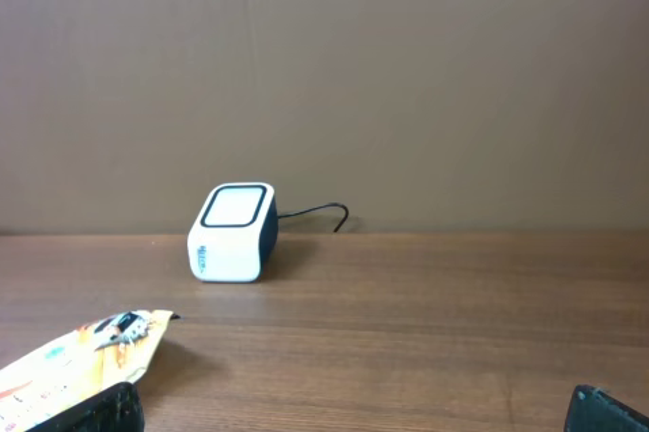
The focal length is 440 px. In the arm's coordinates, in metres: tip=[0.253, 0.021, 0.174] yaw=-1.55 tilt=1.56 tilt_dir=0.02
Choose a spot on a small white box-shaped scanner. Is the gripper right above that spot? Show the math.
Small white box-shaped scanner: pixel (232, 232)
Where the gripper would land: below the image
Gap right in the image ≈ -0.151 m
Gap up in the image ≈ 0.397 m
Image right, in the arm's axes = (cos(yaw), sin(yaw)) = (cos(-1.55), sin(-1.55)) = (0.021, -1.000)
Image up, in the arm's axes = (-sin(yaw), cos(yaw)) = (1.000, 0.021)
Move = gap right × image right + gap up × image up = -0.151 × (0.021, -1.000) + 0.397 × (1.000, 0.021) = (0.394, 0.159) m
New position = tip + move = (0.253, 0.021) + (0.394, 0.159) = (0.647, 0.180) m
Length of the move = √(0.394² + 0.159²) = 0.425 m
Lined up (within 0.02 m)? 0.425 ≥ 0.02, so no
